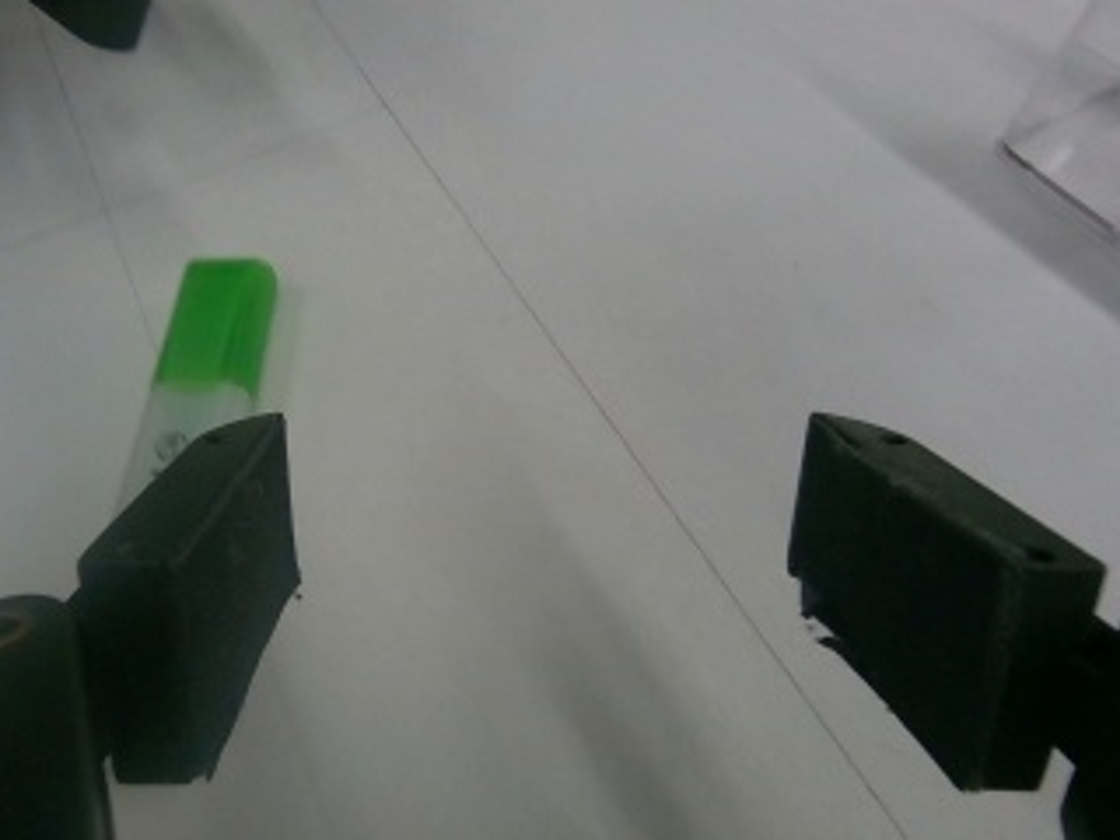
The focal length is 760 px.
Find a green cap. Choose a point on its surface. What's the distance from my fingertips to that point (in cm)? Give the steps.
Where the fingertips would meet: at (535, 463), depth ≈ 11.2 cm
Green cap: at (215, 341), depth ≈ 18.1 cm
Ahead = object depth - fingertip depth = 18.1 - 11.2 = 6.9 cm
Right of the fingertips ≈ -7.1 cm
Down from the fingertips ≈ -2.5 cm
Total distance = sqrt(ahead^2 + right^2 + down^2) = sqrt(6.9^2 + (-7.1)^2 + (-2.5)^2) = 10.2 cm
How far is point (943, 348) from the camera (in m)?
0.187
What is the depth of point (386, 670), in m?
0.154
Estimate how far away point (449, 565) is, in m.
0.165
